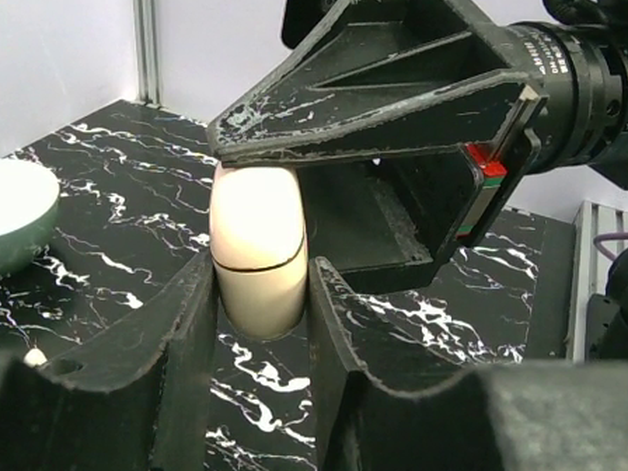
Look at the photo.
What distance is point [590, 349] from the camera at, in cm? Around 53.6 cm.
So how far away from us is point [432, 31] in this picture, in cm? The depth is 16.5 cm.
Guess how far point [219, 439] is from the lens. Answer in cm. Looks like 43.5 cm.
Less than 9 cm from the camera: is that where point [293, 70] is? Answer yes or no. No.
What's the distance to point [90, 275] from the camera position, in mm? Approximately 563 mm.
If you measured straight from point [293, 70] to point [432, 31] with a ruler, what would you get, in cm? It's about 4.7 cm.
